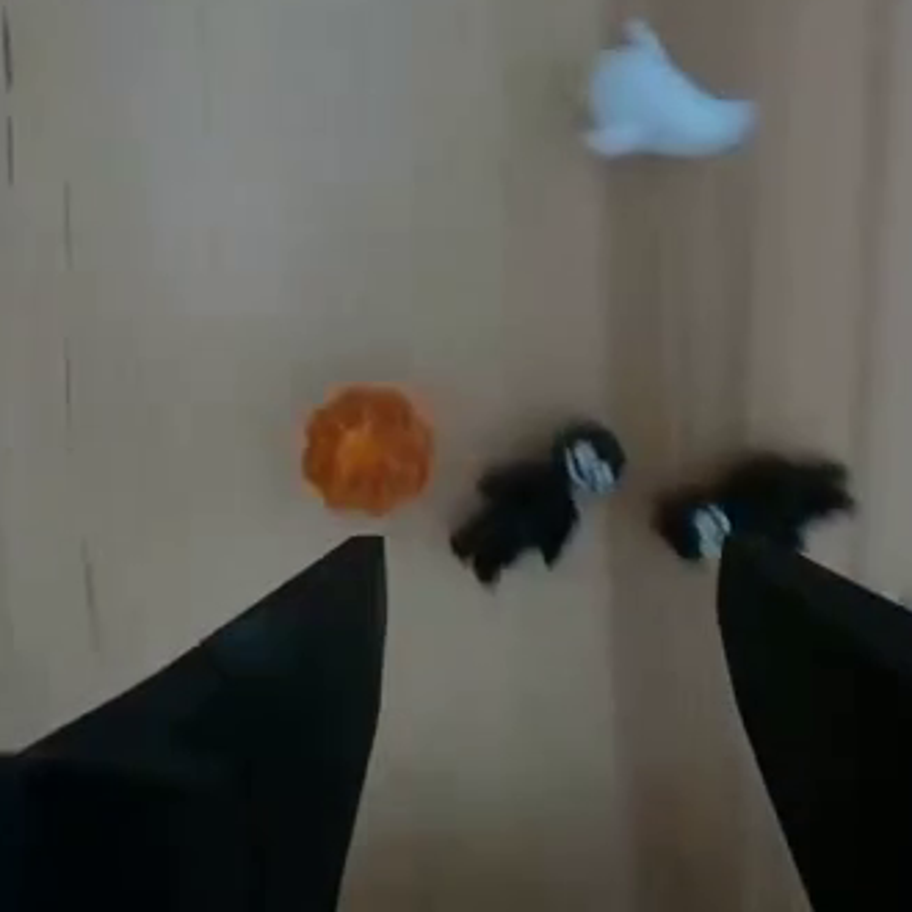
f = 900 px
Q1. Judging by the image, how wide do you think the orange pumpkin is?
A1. Approximately 2.2 cm.

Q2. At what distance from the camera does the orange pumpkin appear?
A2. Estimated at 15.7 cm.

